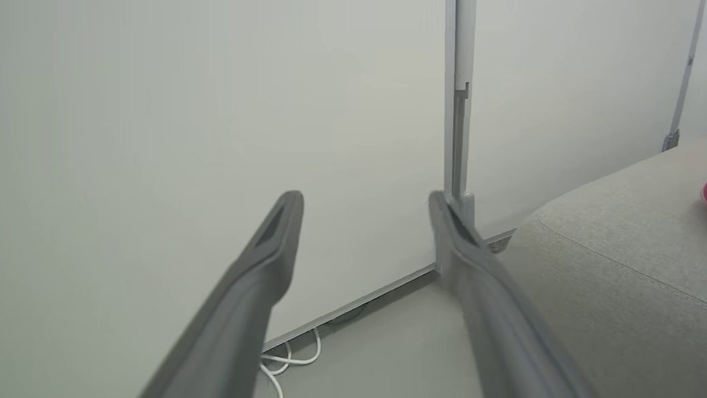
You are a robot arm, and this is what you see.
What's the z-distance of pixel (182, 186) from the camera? 499 mm or so.
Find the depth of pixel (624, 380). Roughly 366 mm from the viewpoint.
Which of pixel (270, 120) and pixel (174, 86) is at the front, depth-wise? That's pixel (174, 86).
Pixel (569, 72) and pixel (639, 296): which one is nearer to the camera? It's pixel (639, 296).
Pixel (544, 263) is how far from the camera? Around 451 mm.
